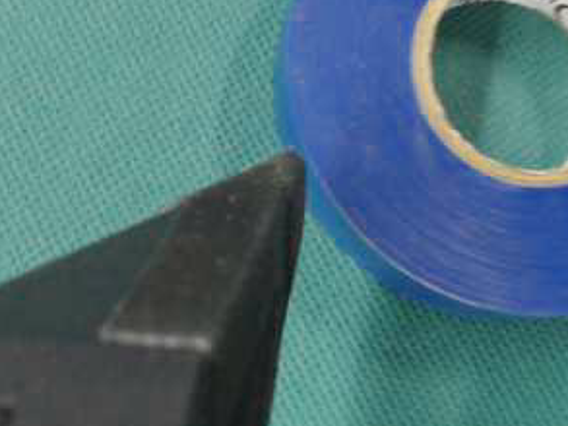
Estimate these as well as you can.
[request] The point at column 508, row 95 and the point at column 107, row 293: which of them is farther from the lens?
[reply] The point at column 508, row 95.
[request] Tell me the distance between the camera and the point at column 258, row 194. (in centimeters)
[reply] 13.2 centimeters.
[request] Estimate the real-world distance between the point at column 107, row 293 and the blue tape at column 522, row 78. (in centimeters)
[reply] 11.8 centimeters.
